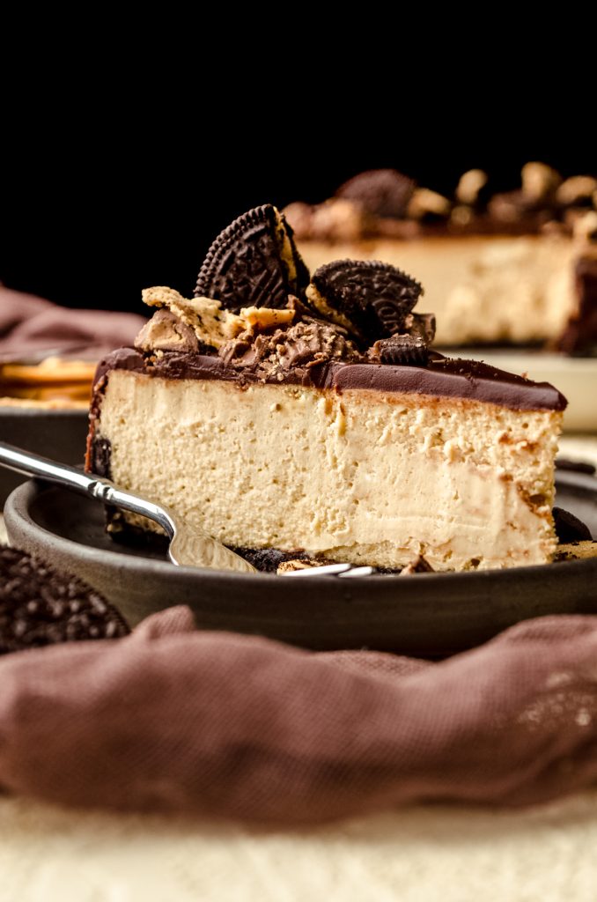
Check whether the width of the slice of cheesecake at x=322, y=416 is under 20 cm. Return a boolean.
True
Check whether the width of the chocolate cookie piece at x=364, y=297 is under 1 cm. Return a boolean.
False
